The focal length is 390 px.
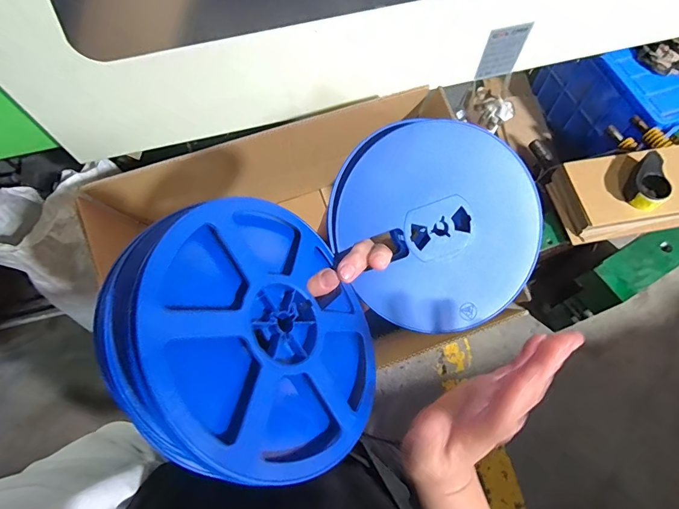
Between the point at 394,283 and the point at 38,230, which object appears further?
the point at 38,230

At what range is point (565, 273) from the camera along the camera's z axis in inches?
58.98

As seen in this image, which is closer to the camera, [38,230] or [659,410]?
[38,230]

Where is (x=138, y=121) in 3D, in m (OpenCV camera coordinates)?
(-0.380, -0.251, 0.739)

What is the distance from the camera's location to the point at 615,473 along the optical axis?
137.4cm

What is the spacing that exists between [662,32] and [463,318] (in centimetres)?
100.9

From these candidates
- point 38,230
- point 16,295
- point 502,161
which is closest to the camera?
point 502,161

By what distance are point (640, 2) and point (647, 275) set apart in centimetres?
68.9

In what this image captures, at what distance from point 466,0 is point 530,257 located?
641mm

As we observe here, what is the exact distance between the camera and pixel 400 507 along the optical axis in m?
0.468

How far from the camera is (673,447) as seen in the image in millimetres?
1307

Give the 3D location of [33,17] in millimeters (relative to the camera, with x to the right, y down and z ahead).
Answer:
(-415, -321, 530)

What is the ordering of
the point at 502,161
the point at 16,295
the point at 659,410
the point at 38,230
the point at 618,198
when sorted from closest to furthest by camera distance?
the point at 502,161 → the point at 38,230 → the point at 618,198 → the point at 659,410 → the point at 16,295

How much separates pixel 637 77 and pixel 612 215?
2.257ft

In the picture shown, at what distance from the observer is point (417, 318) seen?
329 millimetres

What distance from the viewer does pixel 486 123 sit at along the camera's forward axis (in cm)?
163.5

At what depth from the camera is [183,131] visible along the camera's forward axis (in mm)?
781

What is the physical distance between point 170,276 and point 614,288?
1239mm

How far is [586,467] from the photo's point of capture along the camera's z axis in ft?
4.653

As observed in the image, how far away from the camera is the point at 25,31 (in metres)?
0.546

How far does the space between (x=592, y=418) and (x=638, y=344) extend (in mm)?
315

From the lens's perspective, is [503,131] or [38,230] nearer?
[38,230]

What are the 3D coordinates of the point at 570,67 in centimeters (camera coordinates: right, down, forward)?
(96.4, -78.0, 163.4)
